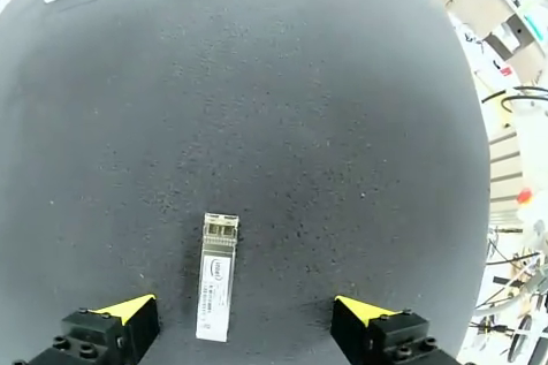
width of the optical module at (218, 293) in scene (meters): 0.014
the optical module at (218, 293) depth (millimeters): 95
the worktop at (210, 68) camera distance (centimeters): 10.9
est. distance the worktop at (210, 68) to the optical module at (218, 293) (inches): 4.3
